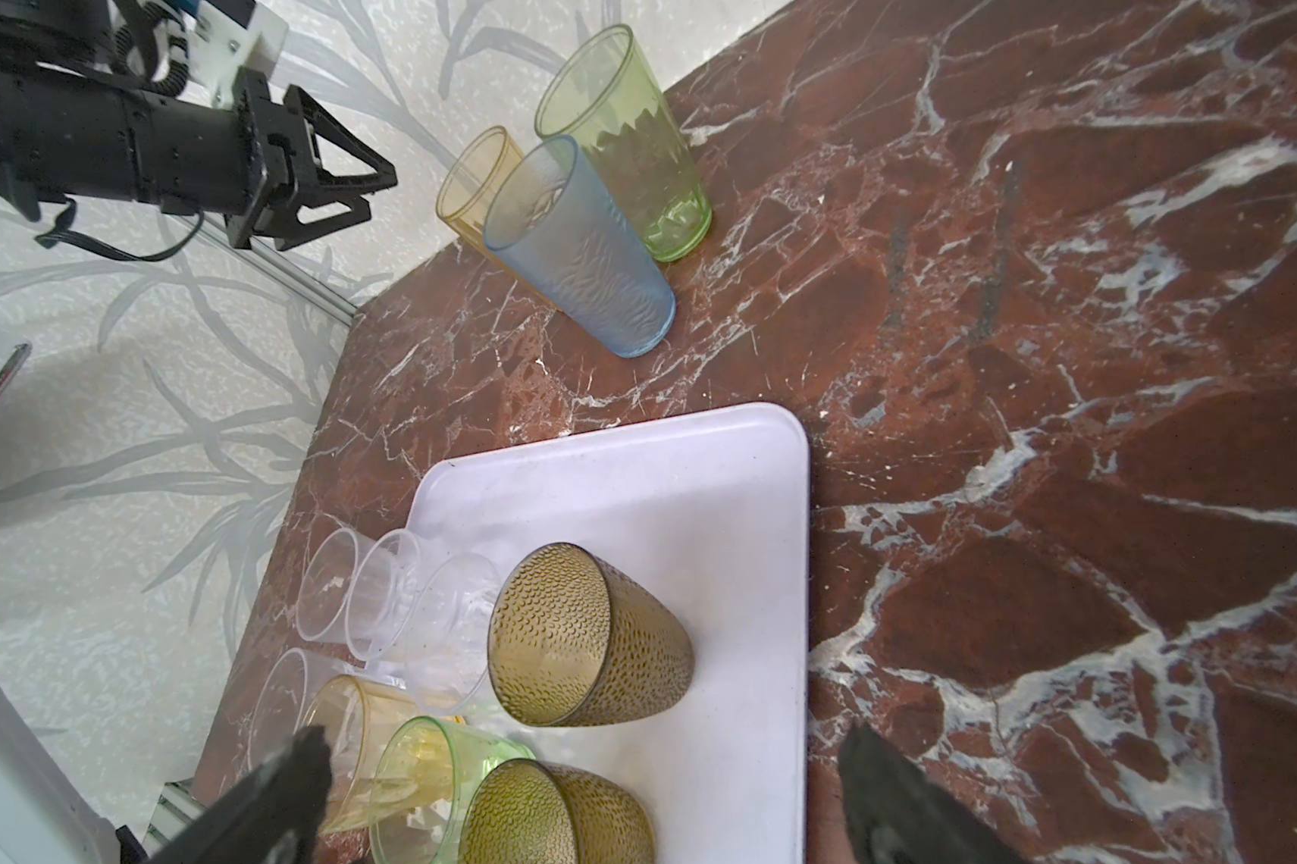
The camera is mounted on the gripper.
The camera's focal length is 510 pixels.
<question>the tall blue-grey tumbler located at <559, 232>, width
Give it in cm. Just the number.</question>
<answer>7.5</answer>
<question>Depth of the tray located at <681, 497> from the viewer? Give it in cm. Just the number.</question>
<answer>33.5</answer>
<question>Along the viewing direction, how far away is the tall blue-grey tumbler located at <559, 232>? Give it in cm. Just the number.</question>
<answer>31.2</answer>
